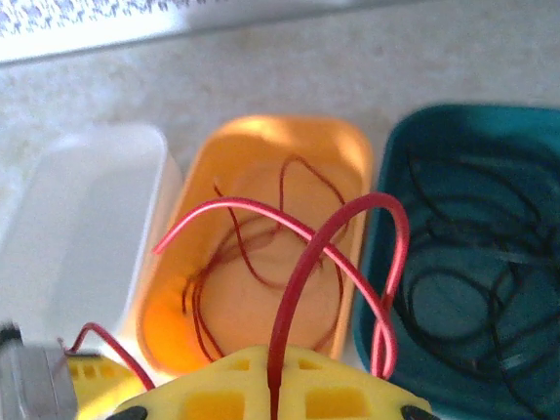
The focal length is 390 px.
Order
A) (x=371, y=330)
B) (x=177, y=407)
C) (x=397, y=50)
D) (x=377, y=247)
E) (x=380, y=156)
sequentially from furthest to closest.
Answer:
1. (x=397, y=50)
2. (x=380, y=156)
3. (x=377, y=247)
4. (x=371, y=330)
5. (x=177, y=407)

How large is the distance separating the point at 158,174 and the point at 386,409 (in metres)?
0.335

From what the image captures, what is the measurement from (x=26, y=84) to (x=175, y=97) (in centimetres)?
29.2

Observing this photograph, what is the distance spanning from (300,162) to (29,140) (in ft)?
1.342

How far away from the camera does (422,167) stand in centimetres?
37.0

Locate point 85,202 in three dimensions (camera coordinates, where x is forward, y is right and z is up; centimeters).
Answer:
(45.2, -23.3, 0.9)

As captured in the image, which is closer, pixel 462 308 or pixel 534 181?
pixel 462 308

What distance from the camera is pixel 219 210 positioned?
394 millimetres

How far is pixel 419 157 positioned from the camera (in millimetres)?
362

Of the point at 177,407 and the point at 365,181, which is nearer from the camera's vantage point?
the point at 177,407

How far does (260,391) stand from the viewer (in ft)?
0.222

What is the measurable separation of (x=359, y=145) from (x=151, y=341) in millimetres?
235

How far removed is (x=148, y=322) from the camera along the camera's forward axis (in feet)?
0.982

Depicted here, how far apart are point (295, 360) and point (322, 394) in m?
0.012

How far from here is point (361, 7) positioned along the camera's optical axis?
1.717 ft

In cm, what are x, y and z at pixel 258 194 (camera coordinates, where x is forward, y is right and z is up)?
(40.3, -2.3, 1.6)

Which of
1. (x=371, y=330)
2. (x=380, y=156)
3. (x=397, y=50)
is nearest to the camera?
(x=371, y=330)

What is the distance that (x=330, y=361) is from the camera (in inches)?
3.14

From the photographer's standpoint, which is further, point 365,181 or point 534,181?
point 534,181

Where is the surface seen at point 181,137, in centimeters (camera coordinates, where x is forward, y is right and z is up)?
(47.4, -12.1, 9.0)

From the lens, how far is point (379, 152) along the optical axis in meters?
0.401

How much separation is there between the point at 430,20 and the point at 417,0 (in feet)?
0.145

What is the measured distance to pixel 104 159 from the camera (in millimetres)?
448
